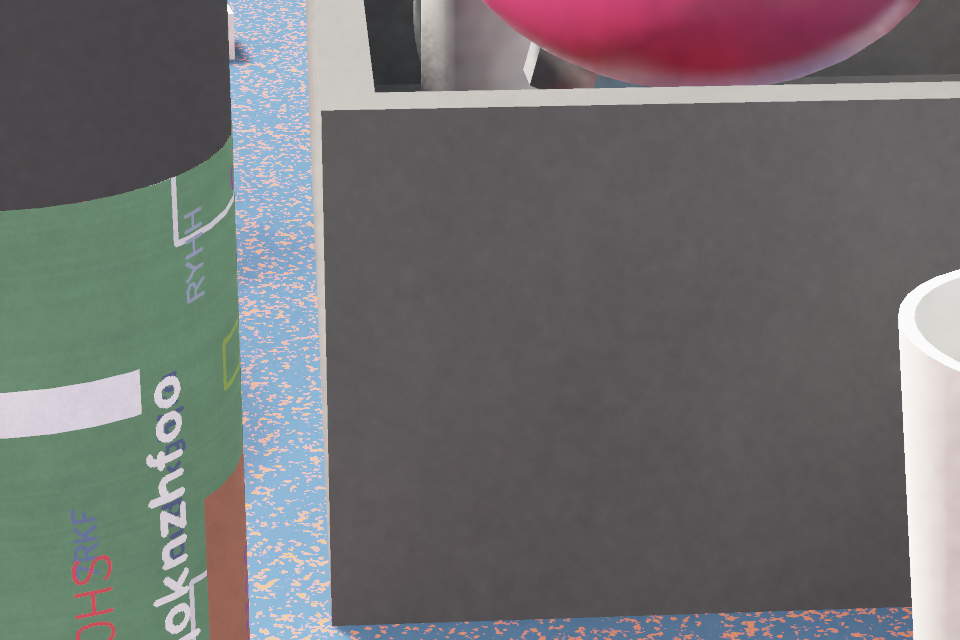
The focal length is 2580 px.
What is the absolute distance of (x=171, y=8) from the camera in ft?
1.282

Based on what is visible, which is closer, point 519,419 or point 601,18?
point 519,419

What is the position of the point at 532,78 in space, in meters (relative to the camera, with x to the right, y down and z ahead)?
(0.015, -0.068, 0.728)

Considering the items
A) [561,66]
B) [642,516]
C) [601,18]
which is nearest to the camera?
[642,516]

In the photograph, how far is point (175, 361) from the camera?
0.411 metres

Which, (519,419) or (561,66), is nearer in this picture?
(519,419)

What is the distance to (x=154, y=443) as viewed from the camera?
1.351 feet

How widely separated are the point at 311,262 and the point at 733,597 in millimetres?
240

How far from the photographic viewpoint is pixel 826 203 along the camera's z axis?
544 mm

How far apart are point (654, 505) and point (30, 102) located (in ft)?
0.745

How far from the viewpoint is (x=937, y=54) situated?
0.944 meters

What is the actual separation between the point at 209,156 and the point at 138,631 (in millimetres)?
79

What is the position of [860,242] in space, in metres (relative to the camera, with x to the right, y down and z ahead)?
(0.081, -0.016, 0.548)

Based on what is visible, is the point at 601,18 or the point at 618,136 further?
the point at 601,18

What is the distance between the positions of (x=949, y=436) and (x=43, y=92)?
0.189 m

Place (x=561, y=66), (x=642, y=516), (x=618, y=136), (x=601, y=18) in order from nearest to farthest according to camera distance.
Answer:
(x=618, y=136) → (x=642, y=516) → (x=601, y=18) → (x=561, y=66)

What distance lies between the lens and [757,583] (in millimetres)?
578

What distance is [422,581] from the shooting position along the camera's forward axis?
0.571m

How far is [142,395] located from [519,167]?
0.149 m

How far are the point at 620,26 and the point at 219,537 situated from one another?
0.832 feet

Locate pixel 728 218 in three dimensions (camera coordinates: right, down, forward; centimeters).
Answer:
(5.2, -2.1, 54.4)

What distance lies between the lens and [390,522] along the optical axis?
22.25 inches

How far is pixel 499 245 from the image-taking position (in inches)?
21.34
